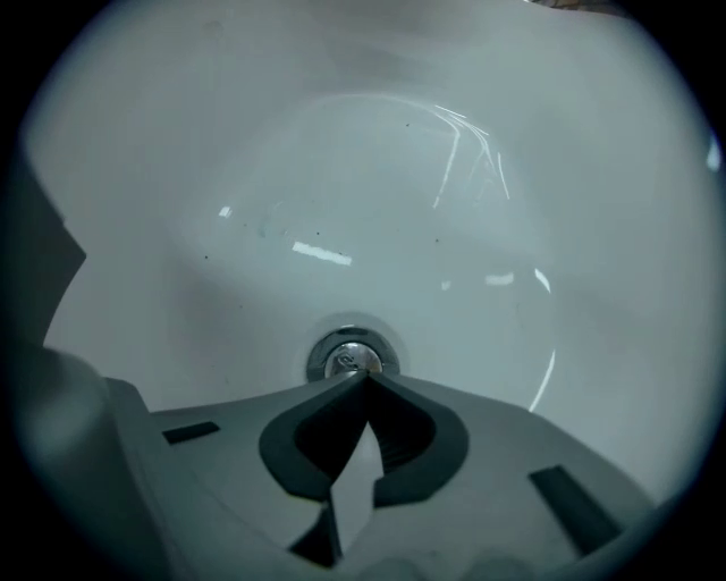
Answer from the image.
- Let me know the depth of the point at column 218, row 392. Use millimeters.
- roughly 147 millimetres
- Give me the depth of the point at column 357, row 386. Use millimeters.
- roughly 91 millimetres
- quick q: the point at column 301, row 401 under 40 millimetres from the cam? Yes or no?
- no
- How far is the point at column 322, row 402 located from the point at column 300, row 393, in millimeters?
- roughly 14 millimetres
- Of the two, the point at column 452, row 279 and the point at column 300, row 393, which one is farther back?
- the point at column 452, row 279
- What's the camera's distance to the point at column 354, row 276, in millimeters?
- roughly 184 millimetres
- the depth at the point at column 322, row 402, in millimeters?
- roughly 68 millimetres
